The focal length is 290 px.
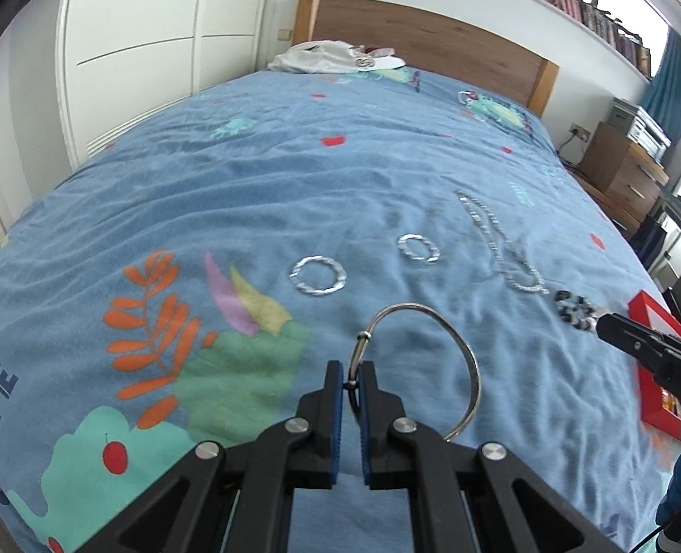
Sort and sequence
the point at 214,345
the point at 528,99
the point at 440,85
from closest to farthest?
the point at 214,345, the point at 440,85, the point at 528,99

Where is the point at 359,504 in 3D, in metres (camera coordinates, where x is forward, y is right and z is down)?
(0.127, 0.010, 0.128)

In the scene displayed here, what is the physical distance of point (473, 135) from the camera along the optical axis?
2.203ft

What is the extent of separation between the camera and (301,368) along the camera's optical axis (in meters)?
0.181

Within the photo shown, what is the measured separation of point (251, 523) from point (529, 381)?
0.747 ft

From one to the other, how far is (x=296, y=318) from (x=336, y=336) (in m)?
0.032

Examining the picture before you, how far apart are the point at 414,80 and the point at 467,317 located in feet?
4.169

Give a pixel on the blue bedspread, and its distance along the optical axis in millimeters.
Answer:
[307,187], 307 millimeters

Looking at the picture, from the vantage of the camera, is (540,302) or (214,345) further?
(540,302)

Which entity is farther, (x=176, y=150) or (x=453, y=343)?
(x=176, y=150)

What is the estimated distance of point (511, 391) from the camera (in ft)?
0.590

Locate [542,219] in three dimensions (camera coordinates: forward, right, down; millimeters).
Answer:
(391, 334, -101)

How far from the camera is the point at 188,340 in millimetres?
179

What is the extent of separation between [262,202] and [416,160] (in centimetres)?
26.3

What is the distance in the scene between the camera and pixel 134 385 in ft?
0.491

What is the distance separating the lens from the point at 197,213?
254 mm

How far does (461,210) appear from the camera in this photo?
0.333 meters

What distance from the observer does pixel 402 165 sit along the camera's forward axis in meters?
0.392
